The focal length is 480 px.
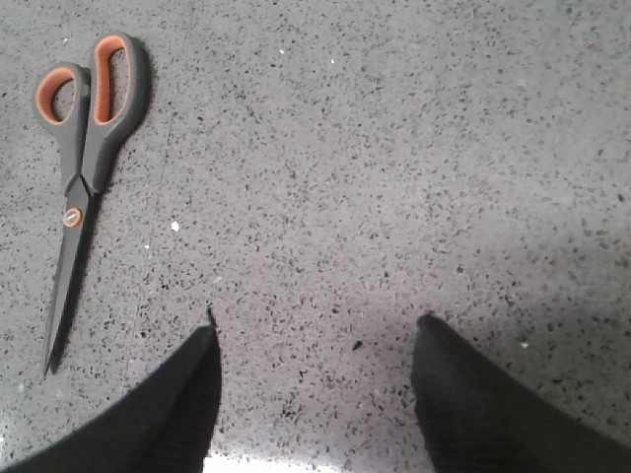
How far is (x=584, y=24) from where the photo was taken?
223mm

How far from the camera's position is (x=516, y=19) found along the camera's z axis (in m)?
0.234

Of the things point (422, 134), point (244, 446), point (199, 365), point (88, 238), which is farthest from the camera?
point (88, 238)

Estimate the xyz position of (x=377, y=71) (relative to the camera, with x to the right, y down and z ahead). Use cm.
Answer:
(3.0, -7.9, 24.8)

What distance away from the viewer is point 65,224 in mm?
264

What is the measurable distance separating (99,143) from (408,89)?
17.3cm

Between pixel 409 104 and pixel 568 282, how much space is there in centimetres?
10.7

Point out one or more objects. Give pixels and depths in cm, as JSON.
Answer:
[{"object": "scissors", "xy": [87, 168], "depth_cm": 27.2}]

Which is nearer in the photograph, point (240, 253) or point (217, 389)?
point (217, 389)

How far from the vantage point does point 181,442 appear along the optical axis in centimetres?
8.4

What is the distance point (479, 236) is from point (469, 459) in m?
0.135

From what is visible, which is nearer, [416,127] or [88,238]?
[416,127]

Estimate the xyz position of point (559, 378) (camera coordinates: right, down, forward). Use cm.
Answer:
(8.9, 5.6, 18.0)

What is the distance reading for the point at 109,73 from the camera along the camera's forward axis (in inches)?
12.07

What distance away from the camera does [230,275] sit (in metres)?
0.234

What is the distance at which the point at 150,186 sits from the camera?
26.7cm

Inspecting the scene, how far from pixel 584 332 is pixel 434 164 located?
3.60 inches

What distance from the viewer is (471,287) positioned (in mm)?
199
